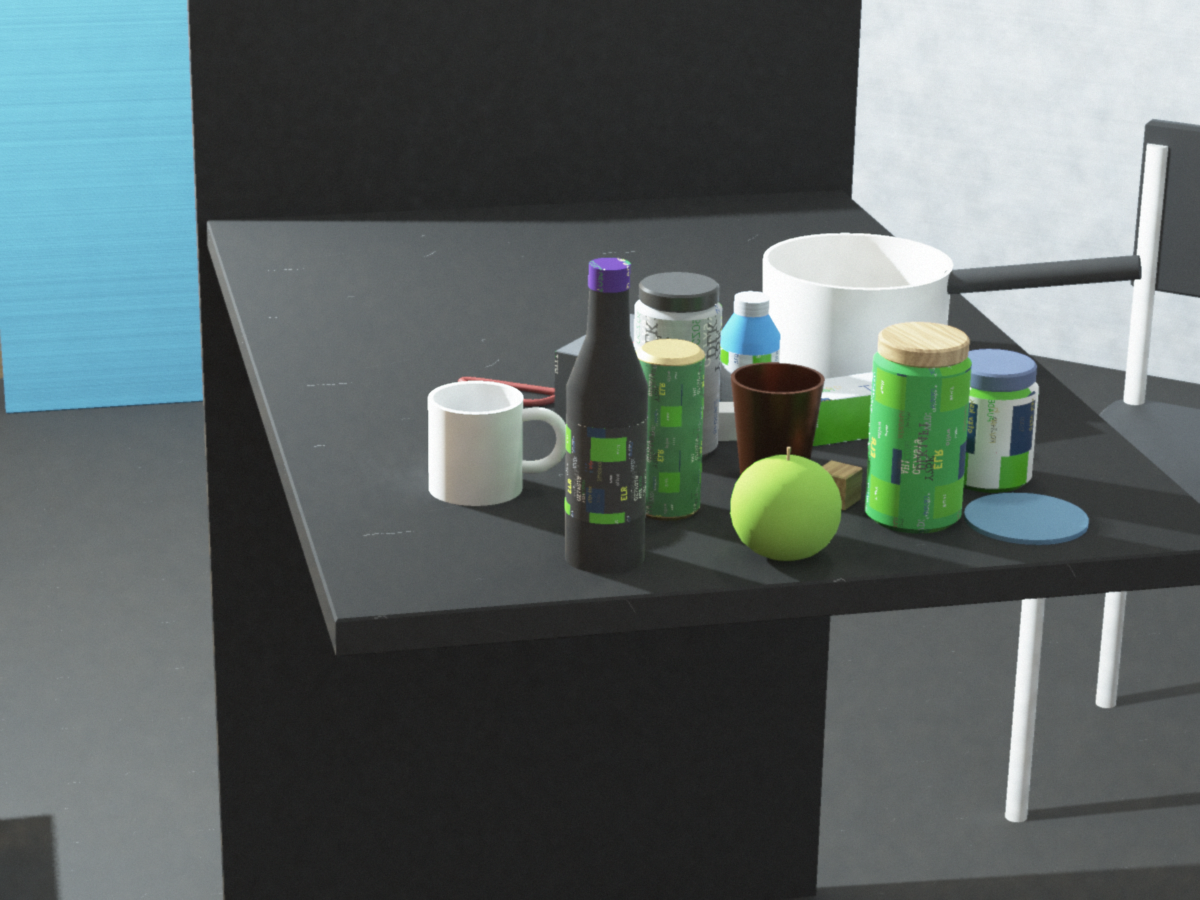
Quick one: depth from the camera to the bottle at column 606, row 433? That's 1.95 metres.
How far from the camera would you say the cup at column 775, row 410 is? 2.10 metres or so.
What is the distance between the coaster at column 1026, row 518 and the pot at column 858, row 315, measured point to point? Looks like 0.32 metres.
